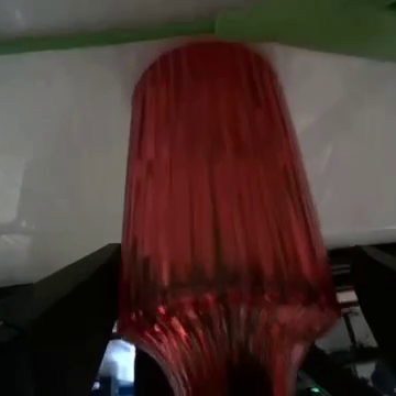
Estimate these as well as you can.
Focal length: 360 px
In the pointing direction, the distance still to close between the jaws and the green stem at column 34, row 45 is 27 millimetres.
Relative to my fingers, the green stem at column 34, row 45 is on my left.
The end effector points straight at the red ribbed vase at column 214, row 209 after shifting 9 millimetres left and 24 millimetres up.
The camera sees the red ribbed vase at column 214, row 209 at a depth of 87 millimetres.
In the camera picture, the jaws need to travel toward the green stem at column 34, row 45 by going up.
